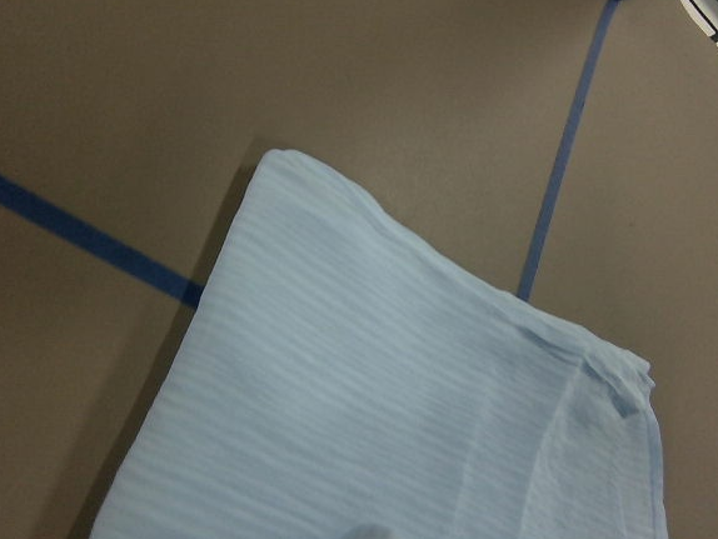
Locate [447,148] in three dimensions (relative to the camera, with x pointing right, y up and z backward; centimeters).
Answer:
(5.1, 7.0, -33.5)

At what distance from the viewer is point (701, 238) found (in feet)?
1.455

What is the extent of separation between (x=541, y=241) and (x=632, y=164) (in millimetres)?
113

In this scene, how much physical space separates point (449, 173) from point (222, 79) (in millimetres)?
135

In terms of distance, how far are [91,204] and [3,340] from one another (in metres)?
0.062

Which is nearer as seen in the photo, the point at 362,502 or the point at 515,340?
the point at 362,502

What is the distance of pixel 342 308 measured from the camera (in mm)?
283

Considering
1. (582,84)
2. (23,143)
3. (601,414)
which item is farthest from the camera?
(582,84)

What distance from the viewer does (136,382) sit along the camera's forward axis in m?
0.236

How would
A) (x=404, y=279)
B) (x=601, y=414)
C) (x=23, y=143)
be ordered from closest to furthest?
(x=23, y=143), (x=404, y=279), (x=601, y=414)

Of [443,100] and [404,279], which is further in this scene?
[443,100]

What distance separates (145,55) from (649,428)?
0.366m

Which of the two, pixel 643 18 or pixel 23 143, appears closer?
pixel 23 143

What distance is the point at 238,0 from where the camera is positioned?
0.285 m

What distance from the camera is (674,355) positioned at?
0.406 metres

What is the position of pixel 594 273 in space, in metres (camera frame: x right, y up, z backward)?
(0.154, -0.002, -0.380)

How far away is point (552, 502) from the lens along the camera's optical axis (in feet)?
1.069

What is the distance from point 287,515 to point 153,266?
0.404ft

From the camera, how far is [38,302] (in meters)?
0.223

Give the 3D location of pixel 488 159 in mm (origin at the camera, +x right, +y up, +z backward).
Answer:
(78, 66, -350)

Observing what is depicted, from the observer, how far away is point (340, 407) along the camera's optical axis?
0.274 meters

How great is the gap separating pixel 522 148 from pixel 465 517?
0.218 meters

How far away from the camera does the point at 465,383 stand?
0.312m
